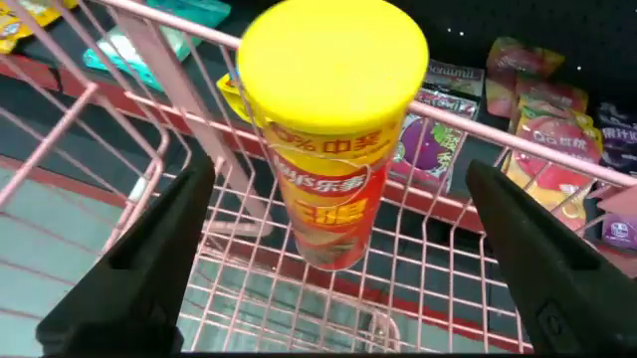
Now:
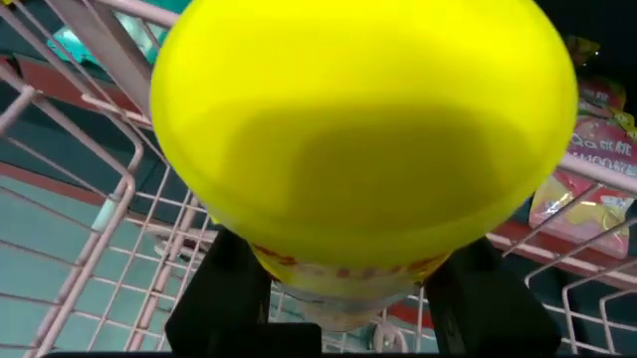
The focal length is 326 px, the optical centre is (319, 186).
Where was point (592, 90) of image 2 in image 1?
[558, 95]
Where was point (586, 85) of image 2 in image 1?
[551, 90]
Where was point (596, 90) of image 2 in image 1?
[562, 96]
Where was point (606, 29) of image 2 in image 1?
[567, 43]
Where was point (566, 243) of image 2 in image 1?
hidden
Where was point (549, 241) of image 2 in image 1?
hidden
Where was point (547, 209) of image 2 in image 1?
hidden
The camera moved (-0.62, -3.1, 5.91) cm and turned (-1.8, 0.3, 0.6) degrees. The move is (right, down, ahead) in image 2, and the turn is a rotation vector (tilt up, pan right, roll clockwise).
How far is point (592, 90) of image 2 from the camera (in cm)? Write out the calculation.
In image 1: (558, 95)
Lens distortion: small
Without the rotation = (558, 95) rotated by (1.8, -0.3, -0.6) degrees = (557, 82)
Parallax in x = 557 - 592 = -35 px
Pixels from centre = 557 - 319 = 238 px
Depth = (focal length * move right - pixels from centre * move ahead) / parallax = (326 * (-0.62) - 238 * 5.91) / (-35) = (-202.12 - 1406.58) / (-35) = -1608.7 / (-35) = 46.0 cm
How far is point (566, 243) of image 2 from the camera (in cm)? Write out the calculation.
In image 1: hidden, so can't triangulate
Depth by eye ≈ 37.0 cm
